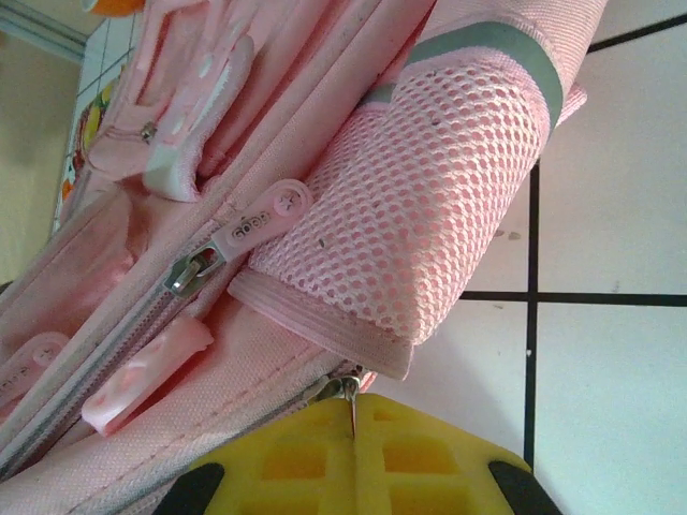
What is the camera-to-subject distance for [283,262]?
4.30 inches

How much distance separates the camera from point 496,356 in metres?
0.174

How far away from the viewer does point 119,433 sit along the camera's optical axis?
105 mm

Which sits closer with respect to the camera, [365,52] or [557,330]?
[365,52]

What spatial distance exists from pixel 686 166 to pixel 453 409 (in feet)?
0.409

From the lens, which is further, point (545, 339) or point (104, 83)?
point (104, 83)

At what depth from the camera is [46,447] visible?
11.7 centimetres

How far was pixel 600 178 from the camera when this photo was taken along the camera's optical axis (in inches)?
6.24

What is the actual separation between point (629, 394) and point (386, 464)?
12.0cm

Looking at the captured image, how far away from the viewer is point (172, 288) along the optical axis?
0.120m

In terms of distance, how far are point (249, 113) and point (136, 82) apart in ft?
0.674

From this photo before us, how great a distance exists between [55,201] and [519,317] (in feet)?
2.575

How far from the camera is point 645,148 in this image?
15.0 centimetres

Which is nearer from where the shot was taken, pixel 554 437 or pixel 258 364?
pixel 258 364

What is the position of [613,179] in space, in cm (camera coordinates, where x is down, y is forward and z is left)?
(-3.0, 15.6, -10.0)

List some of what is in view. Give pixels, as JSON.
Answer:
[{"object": "mesh side pocket", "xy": [429, 182]}]

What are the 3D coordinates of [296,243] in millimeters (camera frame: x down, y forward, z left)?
(-5, 109, 12)

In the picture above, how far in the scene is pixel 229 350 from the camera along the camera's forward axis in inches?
4.37
